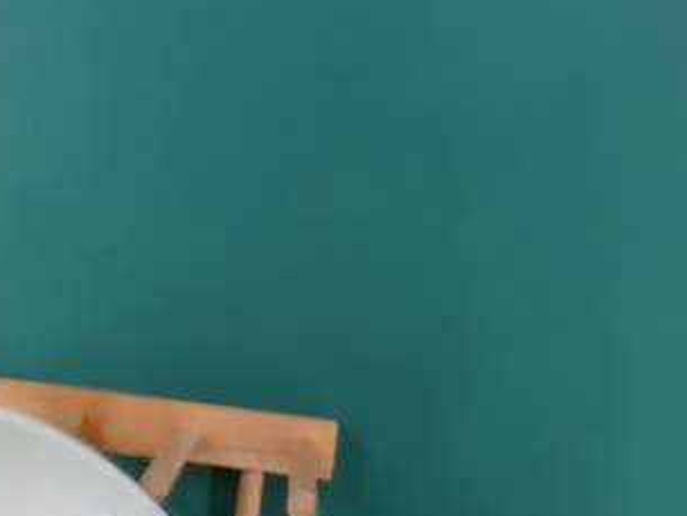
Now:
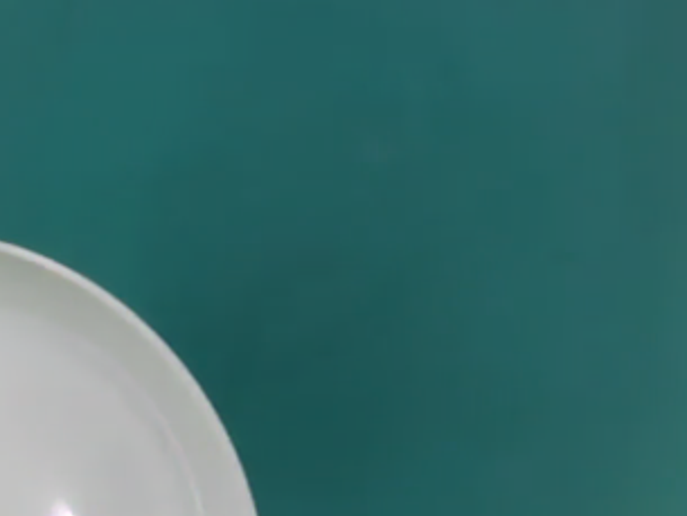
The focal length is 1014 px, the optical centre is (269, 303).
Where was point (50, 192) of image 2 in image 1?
[666, 47]
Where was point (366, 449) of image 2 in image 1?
out of view
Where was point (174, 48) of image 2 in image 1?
out of view
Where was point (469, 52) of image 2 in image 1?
out of view
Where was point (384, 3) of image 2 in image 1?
out of view
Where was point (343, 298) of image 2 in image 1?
out of view
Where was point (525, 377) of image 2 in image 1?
out of view
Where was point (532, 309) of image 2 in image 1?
out of view
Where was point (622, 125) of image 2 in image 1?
out of view
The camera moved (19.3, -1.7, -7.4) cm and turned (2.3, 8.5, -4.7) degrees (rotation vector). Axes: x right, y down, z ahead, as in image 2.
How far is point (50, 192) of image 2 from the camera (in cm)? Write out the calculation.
Same point in image 1: (666, 47)
Lens distortion: small
Without the rotation = (666, 47) rotated by (-2.3, -8.5, 4.7) degrees = (515, 126)
Disparity in x = 515 - 50 = 465 px
Pixels from centre = 515 - 269 = 246 px
Depth = (focal length · move right - pixels from centre · move ahead) / disparity = (1014 · 19.3 - 246 · (-7.4)) / 465 = (19570.2 - (-1820.4)) / 465 = 21390.6 / 465 = 46.0 cm
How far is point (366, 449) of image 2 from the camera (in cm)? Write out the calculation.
Same point in image 1: out of view, so can't triangulate
Depth by eye ≈ 48.0 cm
